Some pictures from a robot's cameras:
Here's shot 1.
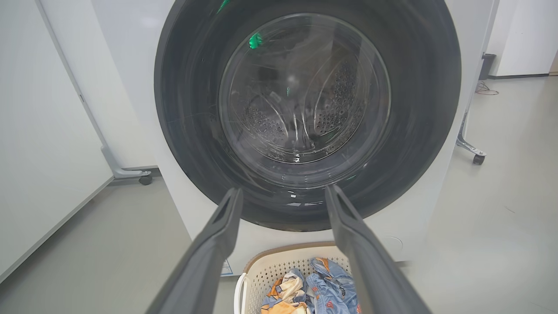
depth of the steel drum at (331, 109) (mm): 409
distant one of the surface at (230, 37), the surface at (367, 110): surface at (367, 110)
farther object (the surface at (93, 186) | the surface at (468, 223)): surface at (93, 186)
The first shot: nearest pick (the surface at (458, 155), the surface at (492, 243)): surface at (492, 243)
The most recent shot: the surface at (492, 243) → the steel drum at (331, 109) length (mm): 682
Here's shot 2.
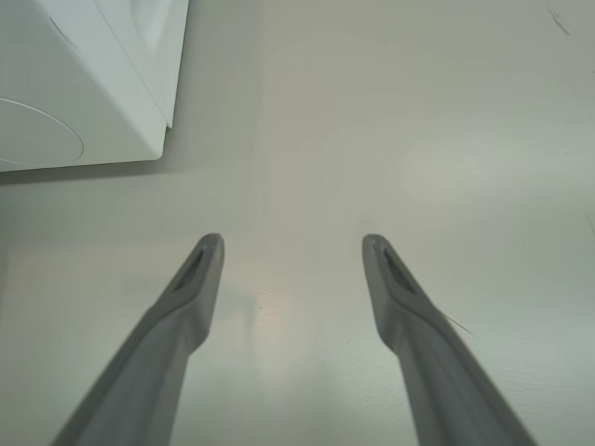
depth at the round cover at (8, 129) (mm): 283
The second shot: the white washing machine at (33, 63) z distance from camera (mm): 227
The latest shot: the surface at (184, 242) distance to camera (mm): 344
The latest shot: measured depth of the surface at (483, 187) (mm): 358
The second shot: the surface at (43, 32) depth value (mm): 208
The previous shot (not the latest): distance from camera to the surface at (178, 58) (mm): 303
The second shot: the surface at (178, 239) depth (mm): 346
